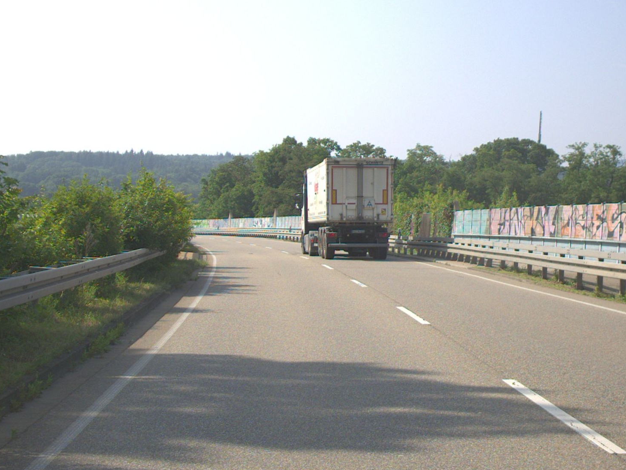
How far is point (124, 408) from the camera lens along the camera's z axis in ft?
39.5

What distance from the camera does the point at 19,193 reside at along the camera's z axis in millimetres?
16839

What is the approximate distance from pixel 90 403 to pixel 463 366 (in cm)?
479

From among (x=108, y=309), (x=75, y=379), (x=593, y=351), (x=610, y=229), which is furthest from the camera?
(x=610, y=229)

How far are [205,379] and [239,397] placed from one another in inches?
57.0

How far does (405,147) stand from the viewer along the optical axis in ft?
179

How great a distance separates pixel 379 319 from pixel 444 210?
56.5 metres

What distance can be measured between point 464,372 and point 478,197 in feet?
190

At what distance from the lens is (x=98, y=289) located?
908 inches

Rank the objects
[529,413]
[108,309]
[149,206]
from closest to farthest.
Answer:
[529,413], [108,309], [149,206]

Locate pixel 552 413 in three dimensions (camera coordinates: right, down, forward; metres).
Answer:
(1.94, 1.44, 11.87)

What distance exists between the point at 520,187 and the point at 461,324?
52.4 metres

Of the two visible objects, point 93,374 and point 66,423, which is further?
point 93,374

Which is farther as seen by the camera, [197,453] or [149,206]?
[149,206]

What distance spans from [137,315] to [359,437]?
10969 mm

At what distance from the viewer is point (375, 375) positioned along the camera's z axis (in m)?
14.7

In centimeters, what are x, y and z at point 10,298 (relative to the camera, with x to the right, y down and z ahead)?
(-295, 62, 1428)

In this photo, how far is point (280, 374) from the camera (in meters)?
14.8

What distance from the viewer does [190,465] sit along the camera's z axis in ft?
30.4

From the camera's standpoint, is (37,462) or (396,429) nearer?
(37,462)

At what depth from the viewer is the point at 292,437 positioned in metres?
10.5

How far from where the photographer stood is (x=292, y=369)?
1533cm

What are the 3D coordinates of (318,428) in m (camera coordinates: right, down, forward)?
(0.04, 1.43, 10.93)
